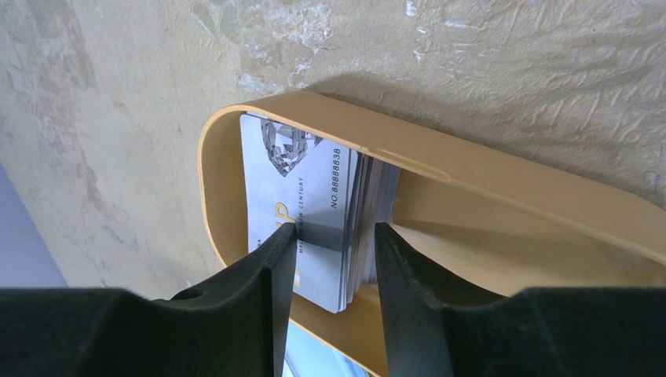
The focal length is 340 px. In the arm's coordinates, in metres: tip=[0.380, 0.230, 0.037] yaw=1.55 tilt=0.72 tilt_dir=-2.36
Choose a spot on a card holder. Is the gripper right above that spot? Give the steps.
Card holder: pixel (523, 225)
Going straight down, the gripper lands at: (335, 229)
Error right in the image ~ 0.070 m
Error up in the image ~ 0.011 m
Image right, in the arm's axes = (cos(yaw), sin(yaw)) = (cos(1.55), sin(1.55)) = (0.021, 1.000)
Image up, in the arm's axes = (-sin(yaw), cos(yaw)) = (-1.000, 0.021)
Move = error right * image right + error up * image up = 0.070 * (0.021, 1.000) + 0.011 * (-1.000, 0.021) = (-0.010, 0.070) m
Target = tip + move = (0.380, 0.230) + (-0.010, 0.070) = (0.370, 0.300) m
Distance to move = sqrt((-0.010)**2 + 0.070**2) = 0.071 m
Lined up (within 0.02 m)? 0.071 >= 0.02, so no
